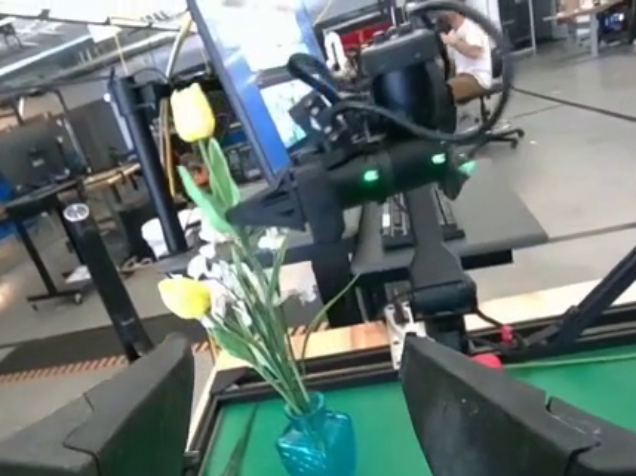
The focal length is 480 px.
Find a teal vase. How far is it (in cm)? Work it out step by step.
Position in the image: (318, 439)
Edge pixels: (277, 449), (355, 449)
Size in the image = 355 - 277 = 78 px
Real size ≈ 8.4 cm
Distance from the camera = focal length · real size / size in the image = 480 · 8.4 / 78 = 51.7 cm
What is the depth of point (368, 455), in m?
0.583
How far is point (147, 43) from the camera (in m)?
4.901
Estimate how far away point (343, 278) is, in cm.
97.6
